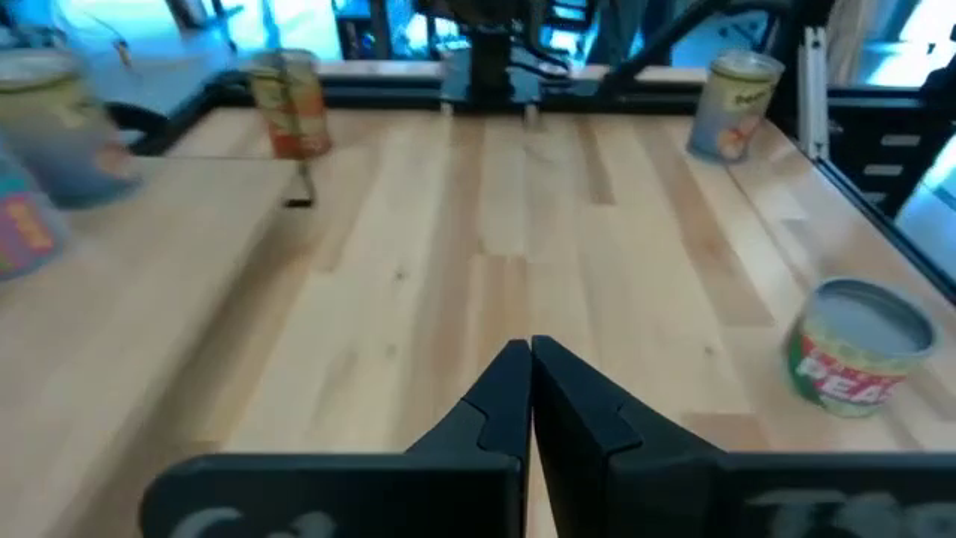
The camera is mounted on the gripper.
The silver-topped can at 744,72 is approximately 64mm in width.
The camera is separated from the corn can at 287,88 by 467mm.
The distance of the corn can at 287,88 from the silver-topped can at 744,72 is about 446mm.
